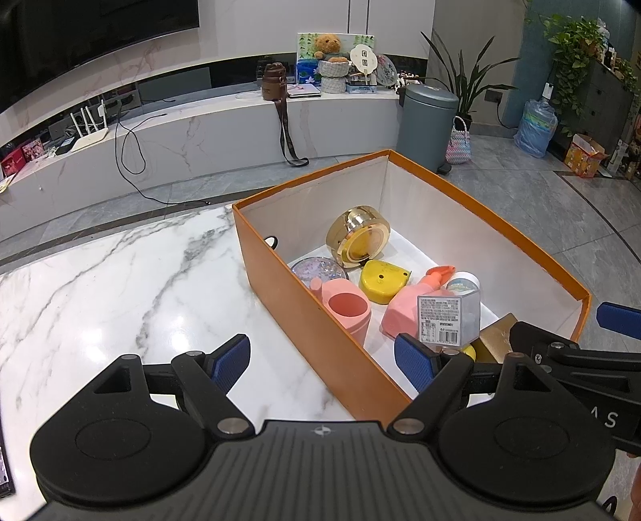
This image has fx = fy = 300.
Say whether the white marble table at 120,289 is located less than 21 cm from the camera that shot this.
Nope
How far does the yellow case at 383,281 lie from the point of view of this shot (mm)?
Roughly 326 mm
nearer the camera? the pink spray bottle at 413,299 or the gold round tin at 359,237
The pink spray bottle
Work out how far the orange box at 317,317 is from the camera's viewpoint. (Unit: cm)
Roughly 19.7 cm
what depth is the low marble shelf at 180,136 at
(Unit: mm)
Roughly 1083 mm
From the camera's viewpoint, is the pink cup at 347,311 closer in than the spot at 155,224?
Yep
